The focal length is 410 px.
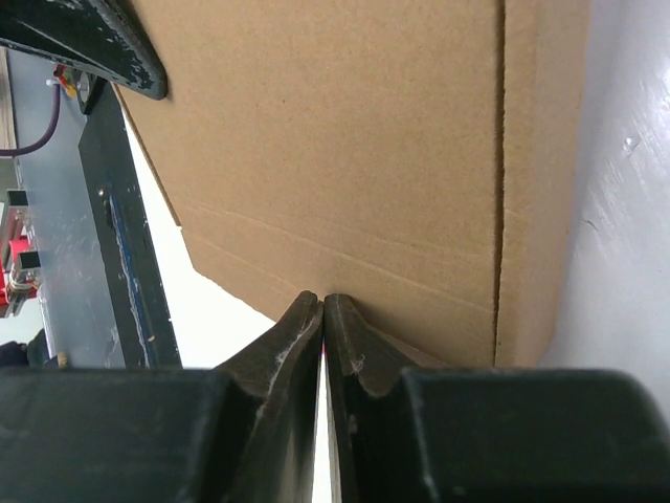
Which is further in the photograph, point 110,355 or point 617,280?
point 110,355

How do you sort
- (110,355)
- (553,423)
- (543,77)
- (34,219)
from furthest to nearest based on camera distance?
(34,219), (110,355), (543,77), (553,423)

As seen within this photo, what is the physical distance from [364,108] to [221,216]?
0.11 meters

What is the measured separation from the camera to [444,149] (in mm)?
85

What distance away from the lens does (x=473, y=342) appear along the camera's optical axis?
10.7 centimetres

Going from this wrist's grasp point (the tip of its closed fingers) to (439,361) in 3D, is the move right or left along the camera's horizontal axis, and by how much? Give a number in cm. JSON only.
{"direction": "right", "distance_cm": 3.4}

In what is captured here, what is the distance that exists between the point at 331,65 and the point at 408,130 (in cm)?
2.5

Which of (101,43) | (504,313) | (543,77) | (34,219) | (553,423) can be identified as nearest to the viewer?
(553,423)

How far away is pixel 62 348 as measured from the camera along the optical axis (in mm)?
654

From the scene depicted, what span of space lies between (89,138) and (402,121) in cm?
45.2

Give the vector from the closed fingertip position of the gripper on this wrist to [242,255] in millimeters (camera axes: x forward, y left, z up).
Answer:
(37, 38, 16)

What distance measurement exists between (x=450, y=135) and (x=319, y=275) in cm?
7.7

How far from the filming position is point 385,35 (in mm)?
80

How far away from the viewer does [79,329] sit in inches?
21.94

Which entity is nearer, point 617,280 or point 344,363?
point 344,363

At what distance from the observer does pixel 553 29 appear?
0.07 metres

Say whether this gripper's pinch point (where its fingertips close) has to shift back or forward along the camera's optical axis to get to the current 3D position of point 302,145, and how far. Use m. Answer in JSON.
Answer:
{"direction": "back", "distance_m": 0.030}

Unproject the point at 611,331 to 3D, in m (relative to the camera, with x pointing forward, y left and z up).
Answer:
(0.113, -0.078, -0.023)

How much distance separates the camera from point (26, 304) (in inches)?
35.95

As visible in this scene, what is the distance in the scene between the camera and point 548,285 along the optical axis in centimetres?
10.4

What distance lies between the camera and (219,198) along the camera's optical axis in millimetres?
179

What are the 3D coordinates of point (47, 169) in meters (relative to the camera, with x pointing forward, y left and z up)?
(0.600, 0.420, 0.117)

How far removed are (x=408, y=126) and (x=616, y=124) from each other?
62 millimetres

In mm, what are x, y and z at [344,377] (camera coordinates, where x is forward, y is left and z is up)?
(78, -2, -24)

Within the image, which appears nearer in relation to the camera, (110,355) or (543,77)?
(543,77)

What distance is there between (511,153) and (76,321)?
2.054ft

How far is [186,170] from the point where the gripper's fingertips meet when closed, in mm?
95
